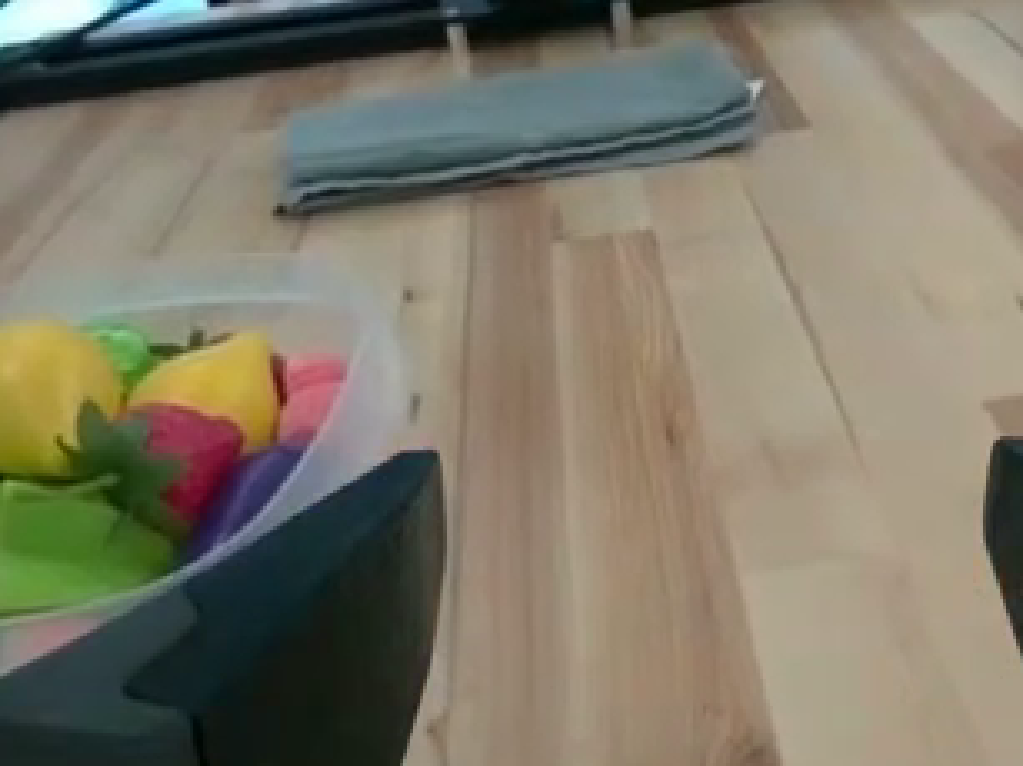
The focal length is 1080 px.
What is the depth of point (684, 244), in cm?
44.5
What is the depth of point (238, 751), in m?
0.063
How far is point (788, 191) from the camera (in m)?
0.476
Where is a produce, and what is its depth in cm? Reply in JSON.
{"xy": [34, 374], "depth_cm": 28.6}
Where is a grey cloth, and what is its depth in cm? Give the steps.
Location: (648, 108)
Endpoints: (284, 172), (750, 89)
Size in pixels = √((750 − 284)² + (172 − 89)²) = 473 px
Actual size ≈ 23.1 cm
Depth = focal length × actual size / size in pixels = 1080 × 23.1 / 473 = 52.7 cm
